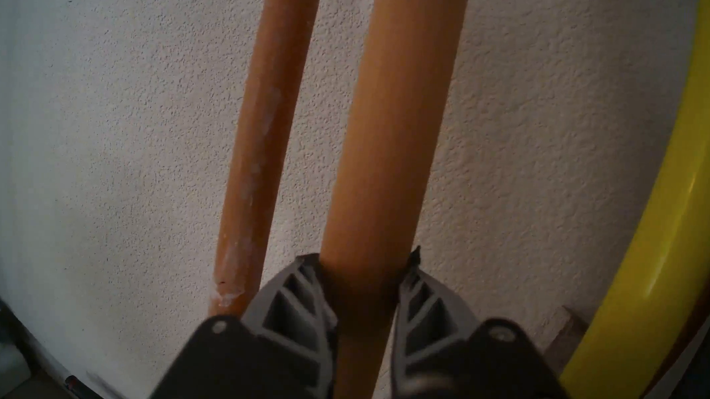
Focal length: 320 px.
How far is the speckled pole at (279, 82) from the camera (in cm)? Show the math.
Real size ≈ 2.3 cm
Edge pixels: (247, 75), (299, 87)
Size in pixels = √((299 − 247)² + (87 − 75)²) = 53 px
Distance from the camera = focal length × real size / size in pixels = 320 × 2.3 / 53 = 13.9 cm
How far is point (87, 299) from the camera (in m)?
0.400
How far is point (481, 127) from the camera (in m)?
0.205
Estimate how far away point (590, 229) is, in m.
0.201
